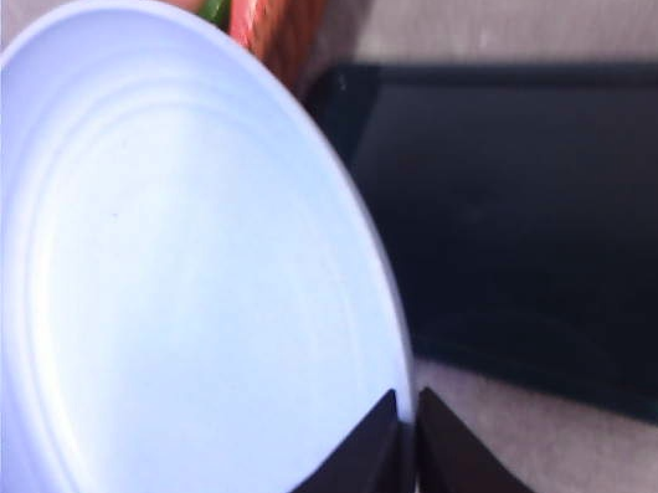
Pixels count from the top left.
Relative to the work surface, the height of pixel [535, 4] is 0.0 cm.
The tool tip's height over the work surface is 14.9 cm.
